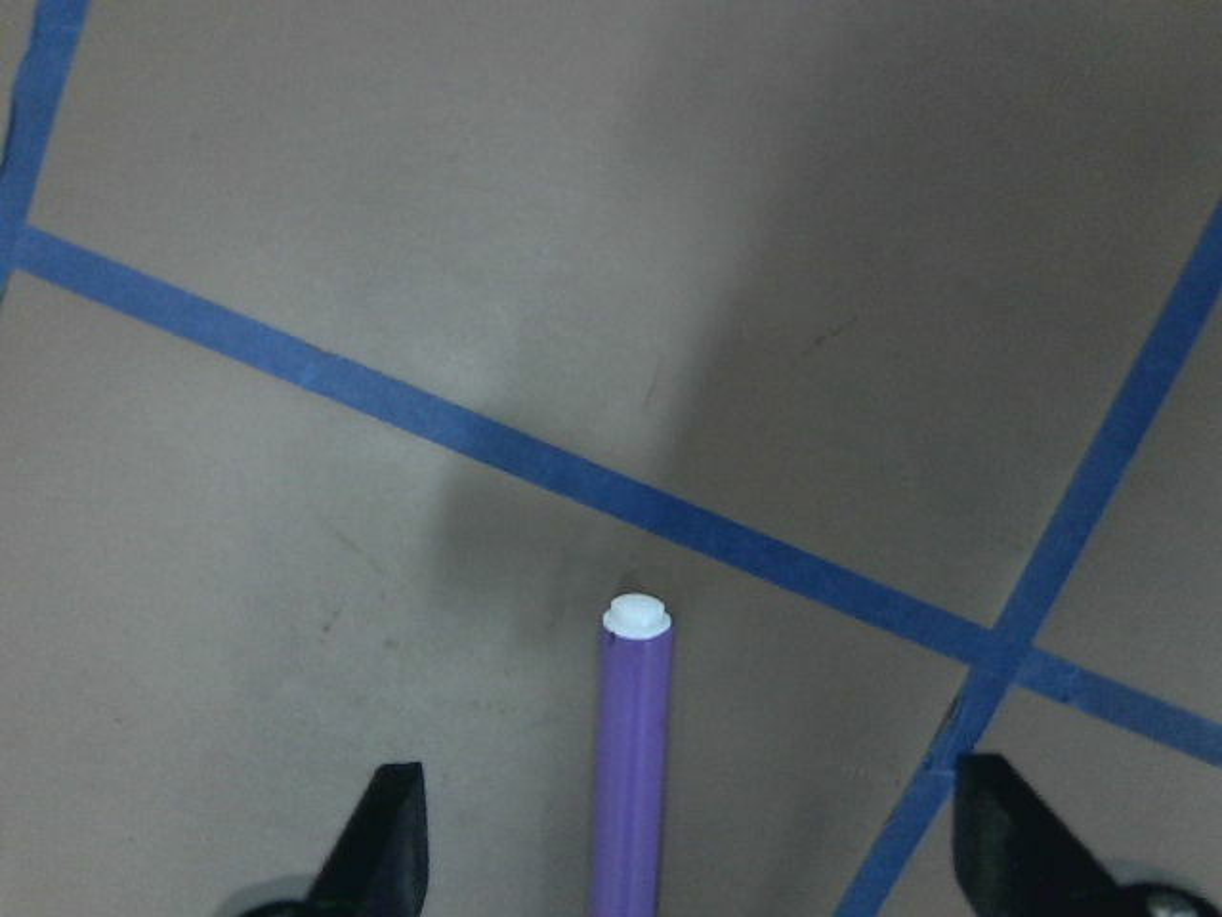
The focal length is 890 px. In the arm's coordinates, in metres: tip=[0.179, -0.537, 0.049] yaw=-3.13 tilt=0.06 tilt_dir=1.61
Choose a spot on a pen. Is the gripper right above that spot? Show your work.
Pen: at (631, 767)
Where the gripper would land: (671, 683)
Gap right in the image ≈ -0.009 m
Gap up in the image ≈ -0.020 m
Image right, in the arm's axes = (cos(yaw), sin(yaw)) = (cos(-3.13), sin(-3.13)) = (-1.000, -0.012)
Image up, in the arm's axes = (-sin(yaw), cos(yaw)) = (0.012, -1.000)
Move = gap right × image right + gap up × image up = -0.009 × (-1.000, -0.012) + (-0.020) × (0.012, -1.000) = (0.009, 0.020) m
New position = tip + move = (0.179, -0.537) + (0.009, 0.020) = (0.188, -0.517) m
Length of the move = √(0.009² + 0.020²) = 0.022 m
Lined up (within 0.02 m)? 0.022 ≥ 0.02, so no
